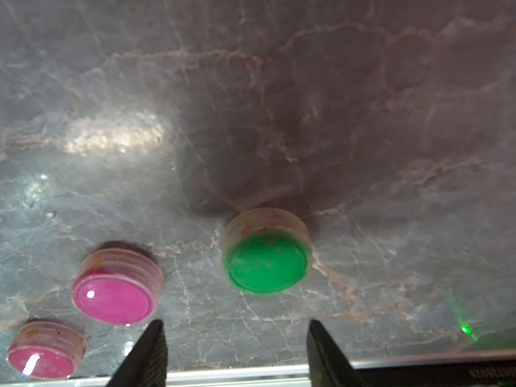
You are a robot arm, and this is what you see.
Q1. Width across the green paint jar @ (266, 248), please.
A1. ~3cm

Q2. Checking: how far is the green paint jar @ (266, 248) from the lid @ (111, 298)?
A2. ~6cm

